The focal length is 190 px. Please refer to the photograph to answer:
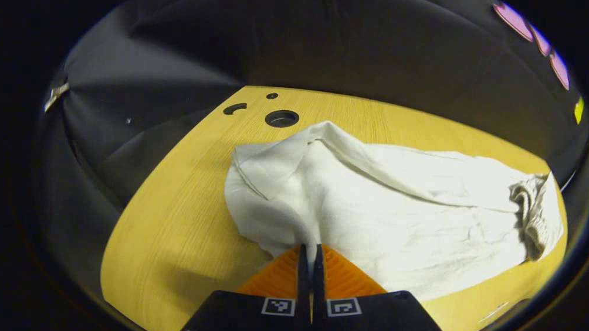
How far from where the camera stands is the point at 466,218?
14.2 centimetres

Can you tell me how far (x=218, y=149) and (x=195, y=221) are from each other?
11.5 cm

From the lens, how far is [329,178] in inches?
6.97

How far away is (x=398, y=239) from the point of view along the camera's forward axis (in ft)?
0.456

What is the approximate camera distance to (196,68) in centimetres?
29.7

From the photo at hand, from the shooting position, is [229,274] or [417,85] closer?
[229,274]

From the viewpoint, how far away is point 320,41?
0.225 meters

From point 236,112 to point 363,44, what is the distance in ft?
0.798

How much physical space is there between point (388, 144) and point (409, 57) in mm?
162

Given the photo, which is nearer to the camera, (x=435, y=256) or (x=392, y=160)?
(x=435, y=256)

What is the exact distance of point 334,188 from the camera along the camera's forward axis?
0.169 metres

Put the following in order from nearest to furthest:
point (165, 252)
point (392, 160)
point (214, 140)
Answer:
point (165, 252)
point (392, 160)
point (214, 140)

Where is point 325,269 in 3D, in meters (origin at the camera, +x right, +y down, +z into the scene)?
(0.017, 0.071, 0.096)

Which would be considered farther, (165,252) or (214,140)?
(214,140)

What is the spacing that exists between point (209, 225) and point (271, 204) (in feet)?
0.230

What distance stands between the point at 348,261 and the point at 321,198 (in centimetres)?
7.2

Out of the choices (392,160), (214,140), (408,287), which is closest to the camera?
(408,287)

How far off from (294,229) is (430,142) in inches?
9.99

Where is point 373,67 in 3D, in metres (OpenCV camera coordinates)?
(0.121, -0.178, 0.241)

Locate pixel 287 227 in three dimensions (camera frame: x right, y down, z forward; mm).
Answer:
(-6, 56, 142)

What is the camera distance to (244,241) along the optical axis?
152mm

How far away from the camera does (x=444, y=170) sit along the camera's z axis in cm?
18.8

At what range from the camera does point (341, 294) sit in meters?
0.068
